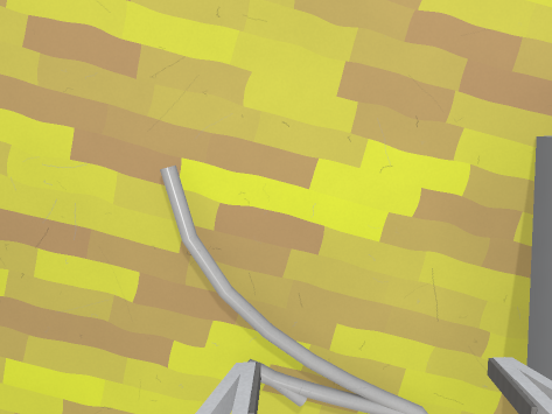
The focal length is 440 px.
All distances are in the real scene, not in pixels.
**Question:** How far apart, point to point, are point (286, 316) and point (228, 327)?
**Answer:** about 2.2 cm

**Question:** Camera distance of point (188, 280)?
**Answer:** about 15.8 cm

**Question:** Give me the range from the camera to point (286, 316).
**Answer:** about 15.9 cm

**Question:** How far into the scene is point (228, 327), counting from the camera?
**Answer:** about 16.1 cm

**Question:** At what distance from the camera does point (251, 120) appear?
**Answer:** about 14.8 cm

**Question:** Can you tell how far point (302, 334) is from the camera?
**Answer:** about 16.0 cm

